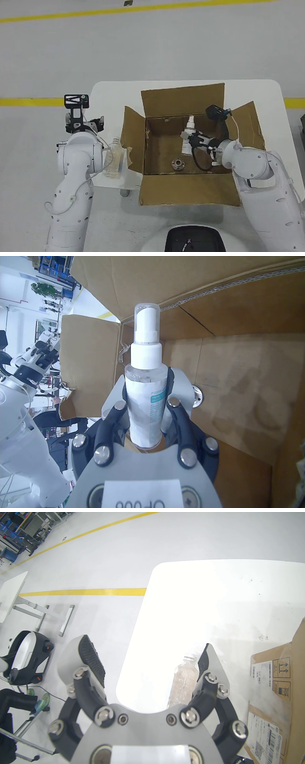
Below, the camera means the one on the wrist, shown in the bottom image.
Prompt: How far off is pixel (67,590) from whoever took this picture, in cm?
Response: 177.7 centimeters or so.

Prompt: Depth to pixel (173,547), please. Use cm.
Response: Close to 130.4 centimeters.

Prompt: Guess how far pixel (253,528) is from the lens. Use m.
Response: About 1.056 meters from the camera.

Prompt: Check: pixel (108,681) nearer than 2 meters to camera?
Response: yes

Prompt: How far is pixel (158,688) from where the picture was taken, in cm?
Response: Roughly 36.7 centimeters.

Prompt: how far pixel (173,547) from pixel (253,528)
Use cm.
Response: Close to 88.5 centimeters.

